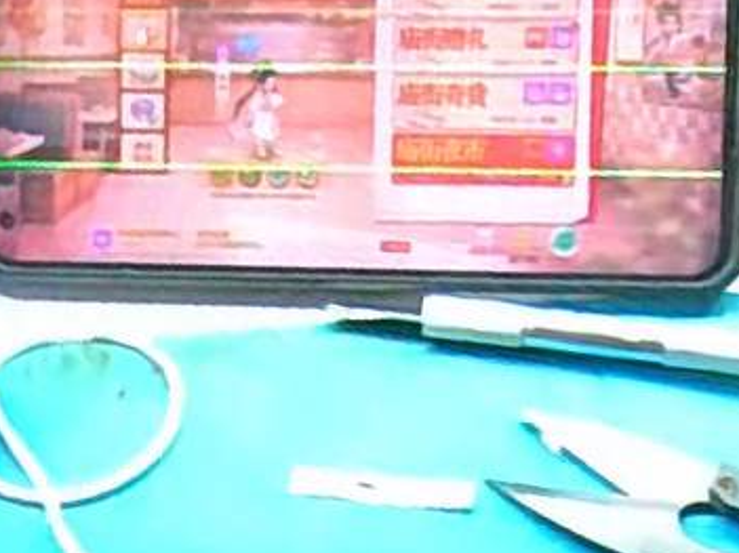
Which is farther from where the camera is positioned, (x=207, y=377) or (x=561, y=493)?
(x=207, y=377)

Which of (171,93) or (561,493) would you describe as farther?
(171,93)

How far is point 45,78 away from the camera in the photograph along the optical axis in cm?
26.7

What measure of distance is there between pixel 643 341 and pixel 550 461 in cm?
3.0

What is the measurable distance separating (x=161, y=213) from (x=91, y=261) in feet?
0.06

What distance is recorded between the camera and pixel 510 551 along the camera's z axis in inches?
8.93

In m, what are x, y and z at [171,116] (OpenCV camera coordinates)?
(-0.040, -0.033, 0.264)

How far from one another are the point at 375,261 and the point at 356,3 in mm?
52

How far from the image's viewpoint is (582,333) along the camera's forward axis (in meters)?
0.25

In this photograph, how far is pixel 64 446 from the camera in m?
0.25

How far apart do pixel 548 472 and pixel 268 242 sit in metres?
0.07

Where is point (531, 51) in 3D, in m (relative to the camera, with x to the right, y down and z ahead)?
(0.032, -0.045, 0.255)

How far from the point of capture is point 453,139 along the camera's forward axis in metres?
0.26

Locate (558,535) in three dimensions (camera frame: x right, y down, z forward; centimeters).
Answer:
(3.3, 4.5, 22.7)

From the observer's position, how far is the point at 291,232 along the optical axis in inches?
10.34

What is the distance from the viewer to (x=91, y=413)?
252 millimetres

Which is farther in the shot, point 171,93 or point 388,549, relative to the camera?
point 171,93

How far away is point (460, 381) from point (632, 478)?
38 millimetres

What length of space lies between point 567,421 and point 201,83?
0.327 feet

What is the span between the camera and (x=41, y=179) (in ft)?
0.88

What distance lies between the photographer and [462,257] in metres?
0.26
